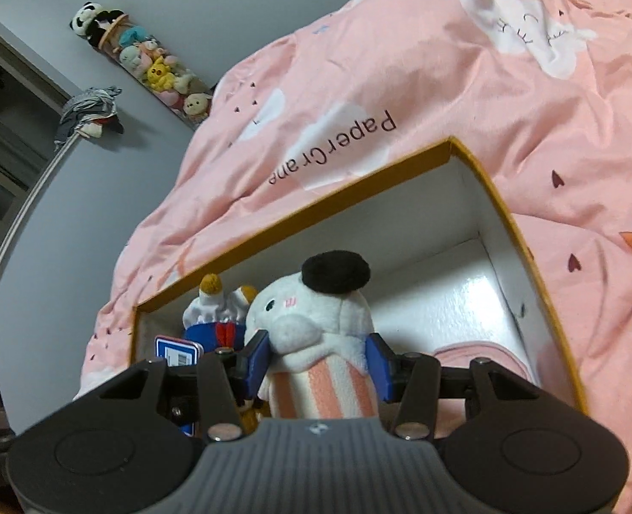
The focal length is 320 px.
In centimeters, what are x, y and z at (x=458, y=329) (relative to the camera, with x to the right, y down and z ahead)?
(10.6, 5.4, 21.6)

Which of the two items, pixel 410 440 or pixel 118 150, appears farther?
pixel 118 150

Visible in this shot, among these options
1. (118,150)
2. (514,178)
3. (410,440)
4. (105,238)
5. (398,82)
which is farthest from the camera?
(118,150)

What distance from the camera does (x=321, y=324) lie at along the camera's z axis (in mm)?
137

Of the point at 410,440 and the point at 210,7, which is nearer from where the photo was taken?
the point at 410,440

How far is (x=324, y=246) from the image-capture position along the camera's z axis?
22.6 cm

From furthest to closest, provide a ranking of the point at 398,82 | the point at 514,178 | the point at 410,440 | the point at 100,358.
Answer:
the point at 100,358 > the point at 398,82 > the point at 514,178 > the point at 410,440

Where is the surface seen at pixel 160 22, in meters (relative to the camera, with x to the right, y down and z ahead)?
(-0.922, -1.387, 1.334)

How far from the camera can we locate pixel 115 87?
121.3 cm

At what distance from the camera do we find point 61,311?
0.984 m

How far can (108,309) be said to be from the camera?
21.07 inches

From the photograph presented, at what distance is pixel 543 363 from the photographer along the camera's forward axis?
5.05 inches

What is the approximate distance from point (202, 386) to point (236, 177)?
402mm

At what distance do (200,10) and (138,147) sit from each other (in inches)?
34.37

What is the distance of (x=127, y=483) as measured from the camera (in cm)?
3.7

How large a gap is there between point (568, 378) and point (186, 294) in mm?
268

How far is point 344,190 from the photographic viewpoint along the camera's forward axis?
0.607 ft

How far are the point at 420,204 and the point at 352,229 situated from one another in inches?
1.92

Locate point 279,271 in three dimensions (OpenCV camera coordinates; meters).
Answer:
(-0.028, 0.011, 0.243)

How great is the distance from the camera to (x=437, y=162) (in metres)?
0.171

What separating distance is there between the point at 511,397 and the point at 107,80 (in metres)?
2.112

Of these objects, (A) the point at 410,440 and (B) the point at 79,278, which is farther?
(B) the point at 79,278

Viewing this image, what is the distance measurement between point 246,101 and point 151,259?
36.5cm
